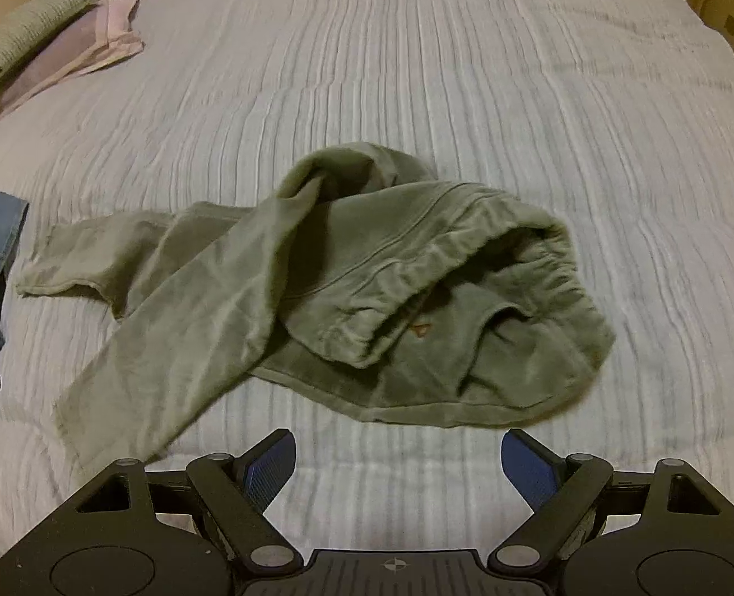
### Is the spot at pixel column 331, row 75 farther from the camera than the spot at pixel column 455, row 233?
yes

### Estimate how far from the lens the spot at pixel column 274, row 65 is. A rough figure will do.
669 mm

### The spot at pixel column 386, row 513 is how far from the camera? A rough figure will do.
323 mm

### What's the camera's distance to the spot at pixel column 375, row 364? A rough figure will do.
365 mm

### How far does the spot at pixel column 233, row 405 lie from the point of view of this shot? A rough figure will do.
383 mm

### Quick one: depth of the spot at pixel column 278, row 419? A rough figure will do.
372 mm

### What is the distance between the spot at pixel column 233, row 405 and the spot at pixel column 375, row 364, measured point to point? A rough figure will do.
144 mm

